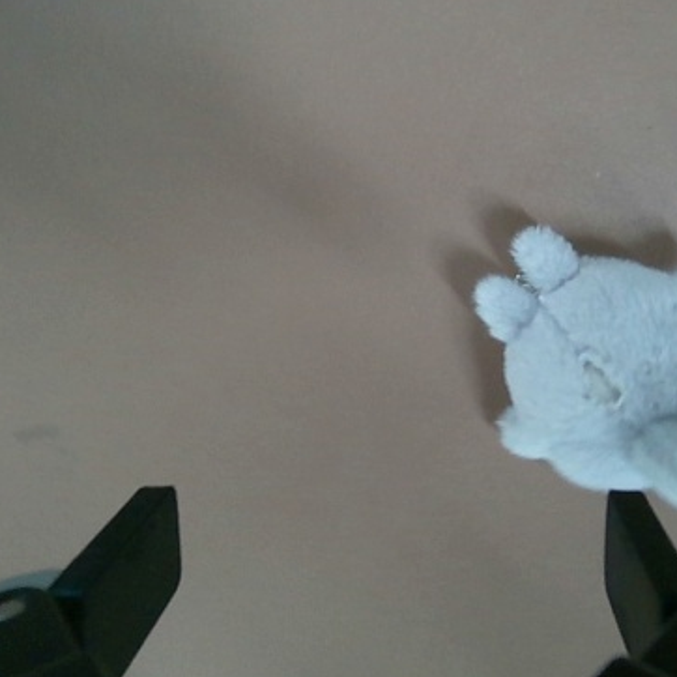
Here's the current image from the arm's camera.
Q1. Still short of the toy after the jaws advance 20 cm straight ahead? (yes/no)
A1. no

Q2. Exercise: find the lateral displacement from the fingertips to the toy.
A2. right 7.6 cm

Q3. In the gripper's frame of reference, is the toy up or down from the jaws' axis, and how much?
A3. up 1.6 cm

